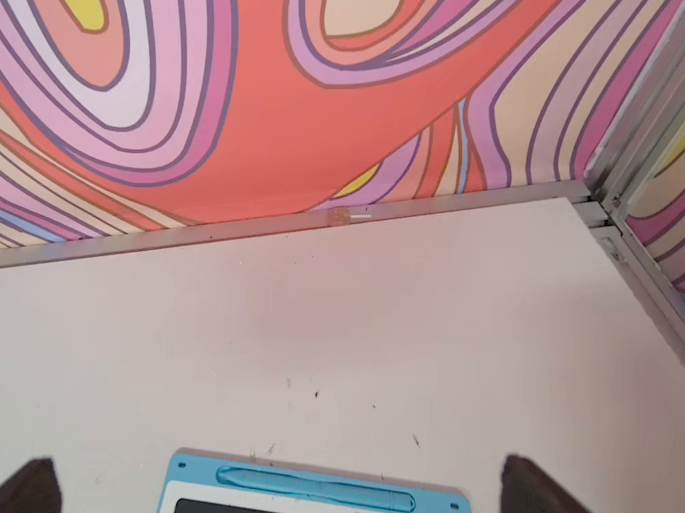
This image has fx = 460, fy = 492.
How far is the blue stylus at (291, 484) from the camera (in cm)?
28.9
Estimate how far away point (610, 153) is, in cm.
44.0
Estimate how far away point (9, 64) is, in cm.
33.5
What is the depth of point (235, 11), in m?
0.32
